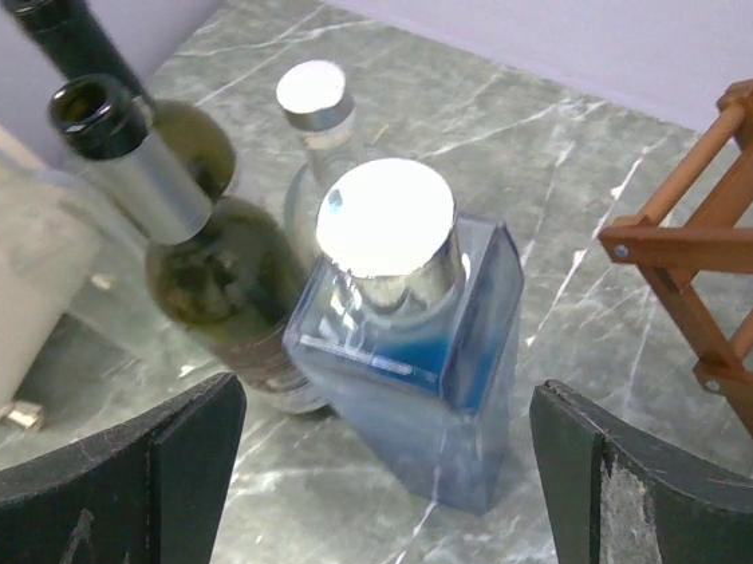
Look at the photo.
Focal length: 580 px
To line up with the gripper, the wine bottle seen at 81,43 must be moved to the right in this image.
from the camera's view, the wine bottle is, relative to the silver cap seen at 385,217, on the left.
the depth move for the silver cap seen at 385,217 to reach the wine bottle, relative to the camera, is farther
the on-screen vertical direction for getting the wine bottle to the silver cap seen at 385,217 is down
